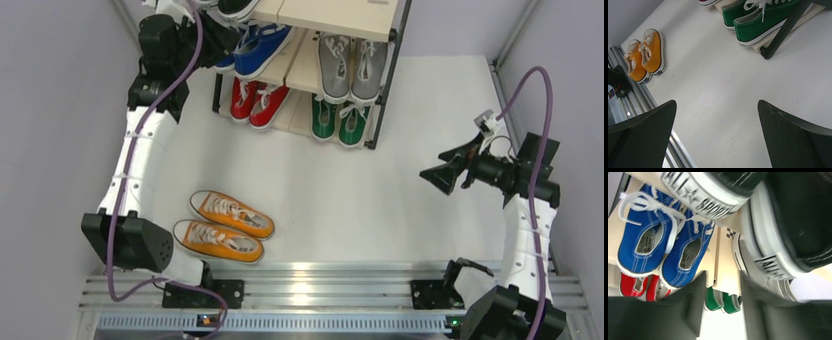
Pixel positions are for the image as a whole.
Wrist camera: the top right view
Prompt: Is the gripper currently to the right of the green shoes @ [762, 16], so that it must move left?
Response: no

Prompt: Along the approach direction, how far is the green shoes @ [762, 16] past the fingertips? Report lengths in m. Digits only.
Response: 0.26

